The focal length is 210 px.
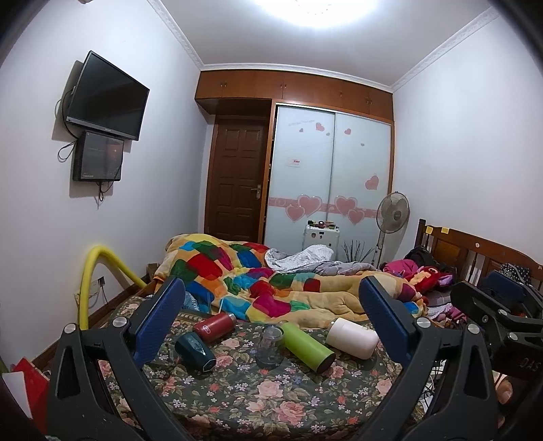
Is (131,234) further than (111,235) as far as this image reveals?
Yes

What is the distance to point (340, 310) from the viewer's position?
2.632ft

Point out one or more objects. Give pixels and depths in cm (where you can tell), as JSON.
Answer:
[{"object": "dark teal cup", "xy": [196, 351], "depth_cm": 37.2}, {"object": "floral bedspread", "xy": [244, 400]}, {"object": "green bottle", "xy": [308, 346], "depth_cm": 42.5}, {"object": "red flask", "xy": [214, 326], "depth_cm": 48.1}, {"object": "patchwork quilt", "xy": [258, 282], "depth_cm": 97.7}, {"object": "white container", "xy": [352, 338], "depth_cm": 43.6}]

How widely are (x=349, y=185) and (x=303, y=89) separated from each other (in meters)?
1.30

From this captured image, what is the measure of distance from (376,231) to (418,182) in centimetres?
85.6

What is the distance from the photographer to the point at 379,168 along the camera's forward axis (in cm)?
228.5

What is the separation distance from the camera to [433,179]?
144.6 cm

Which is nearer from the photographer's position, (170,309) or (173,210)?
(170,309)

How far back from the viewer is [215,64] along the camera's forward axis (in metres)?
2.10

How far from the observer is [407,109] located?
70.44 inches

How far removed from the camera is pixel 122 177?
1.27 m

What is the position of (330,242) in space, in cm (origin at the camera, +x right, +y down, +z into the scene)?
(60.1, 24.6, 208.4)

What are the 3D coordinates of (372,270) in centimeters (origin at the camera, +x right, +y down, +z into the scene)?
(57.6, 29.6, 106.9)

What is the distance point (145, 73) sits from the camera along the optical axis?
1.17 metres

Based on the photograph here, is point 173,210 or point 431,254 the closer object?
point 431,254

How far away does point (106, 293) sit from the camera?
1.10 metres

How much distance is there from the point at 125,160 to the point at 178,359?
1.48 m

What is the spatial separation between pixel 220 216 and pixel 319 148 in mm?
1739
